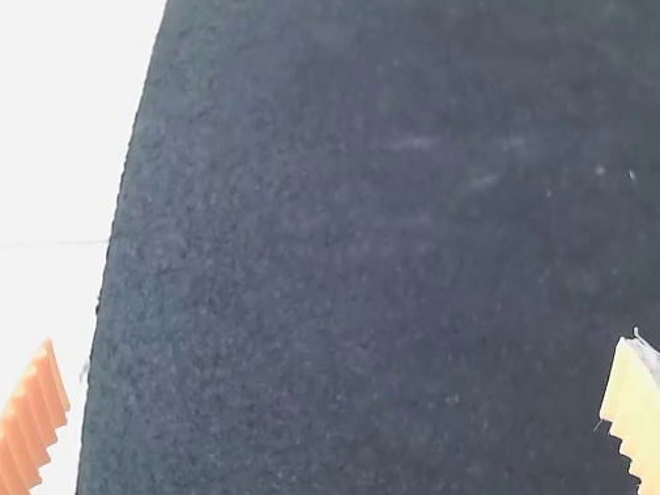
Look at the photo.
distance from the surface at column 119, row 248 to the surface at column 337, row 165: 14 cm
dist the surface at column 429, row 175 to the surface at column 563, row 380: 14 cm
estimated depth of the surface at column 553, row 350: 35 cm
